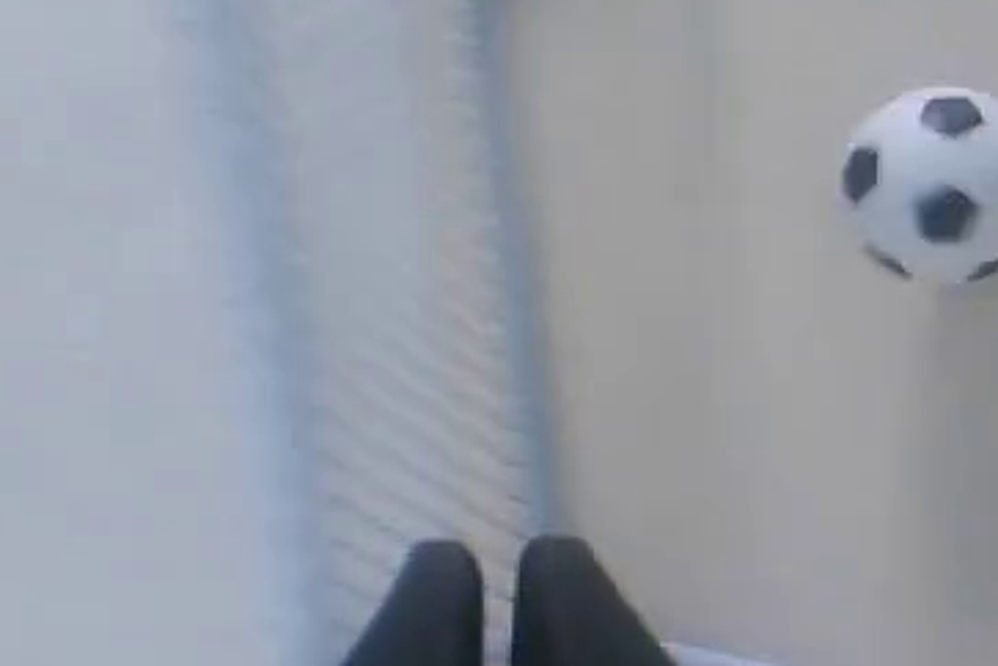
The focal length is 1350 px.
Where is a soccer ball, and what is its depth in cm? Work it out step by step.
Position in the image: (941, 172)
Endpoints: (908, 95), (986, 277)
Size in pixels = √((986 - 908)² + (277 - 95)²) = 198 px
True size ≈ 3.8 cm
Distance = focal length × true size / size in pixels = 1350 × 3.8 / 198 = 25.9 cm
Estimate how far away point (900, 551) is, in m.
0.28
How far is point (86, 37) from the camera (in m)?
0.35
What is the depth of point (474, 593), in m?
0.10
